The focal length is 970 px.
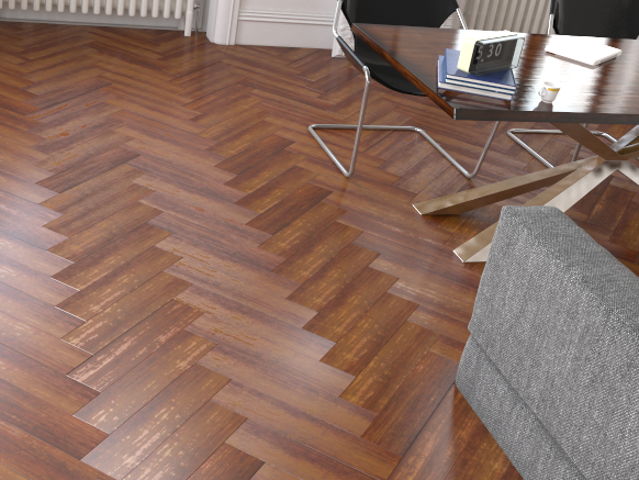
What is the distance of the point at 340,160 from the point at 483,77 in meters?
1.34

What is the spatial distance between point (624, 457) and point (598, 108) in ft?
5.11

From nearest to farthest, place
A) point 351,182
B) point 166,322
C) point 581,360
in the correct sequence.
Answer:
point 581,360 < point 166,322 < point 351,182

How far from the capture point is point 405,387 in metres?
3.15

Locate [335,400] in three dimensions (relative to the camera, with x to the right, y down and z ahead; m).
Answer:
(0.05, 0.49, 3.02)

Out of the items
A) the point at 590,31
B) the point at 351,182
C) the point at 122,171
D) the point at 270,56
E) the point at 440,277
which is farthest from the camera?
the point at 270,56

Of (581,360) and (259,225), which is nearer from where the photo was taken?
(581,360)

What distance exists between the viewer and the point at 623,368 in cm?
243

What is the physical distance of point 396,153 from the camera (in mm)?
4945

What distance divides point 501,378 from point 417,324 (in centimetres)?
58

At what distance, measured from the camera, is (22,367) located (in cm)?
290

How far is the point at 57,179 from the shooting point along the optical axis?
406 cm

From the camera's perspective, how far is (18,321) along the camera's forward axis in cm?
310

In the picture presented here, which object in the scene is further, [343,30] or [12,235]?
[343,30]

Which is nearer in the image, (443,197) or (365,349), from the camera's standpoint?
(365,349)

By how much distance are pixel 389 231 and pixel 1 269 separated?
161cm

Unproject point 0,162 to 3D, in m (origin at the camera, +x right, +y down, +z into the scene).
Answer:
(-1.38, -0.34, 4.12)

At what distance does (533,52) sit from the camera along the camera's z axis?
4.16m

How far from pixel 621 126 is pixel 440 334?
2970mm

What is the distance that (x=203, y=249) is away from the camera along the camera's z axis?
3.73 meters

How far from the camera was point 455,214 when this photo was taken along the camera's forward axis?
14.4ft

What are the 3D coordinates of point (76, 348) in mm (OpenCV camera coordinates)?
(-762, 341, 3028)

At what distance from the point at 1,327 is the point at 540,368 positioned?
1.65 metres
